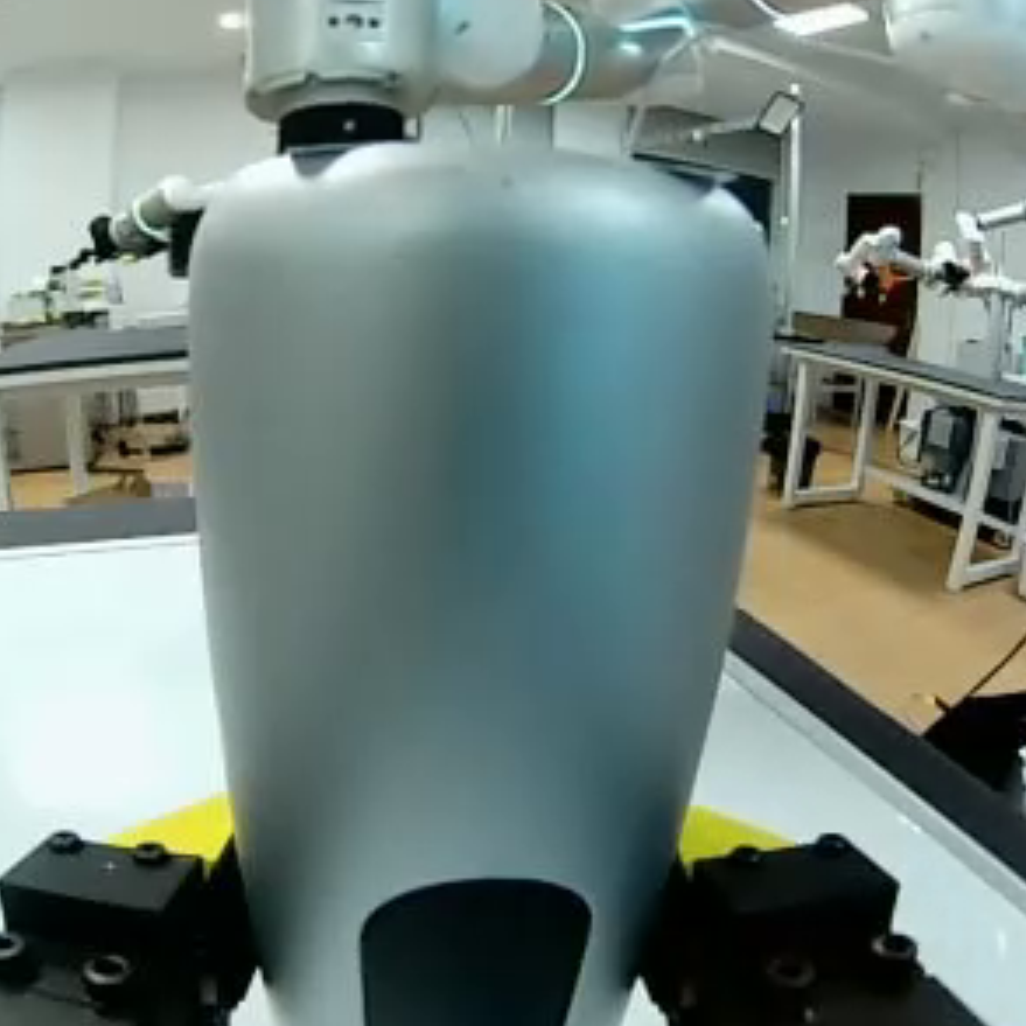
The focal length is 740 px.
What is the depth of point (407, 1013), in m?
0.074
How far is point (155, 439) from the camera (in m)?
4.002
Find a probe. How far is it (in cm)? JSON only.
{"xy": [460, 593], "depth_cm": 6.1}
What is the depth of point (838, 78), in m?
3.902
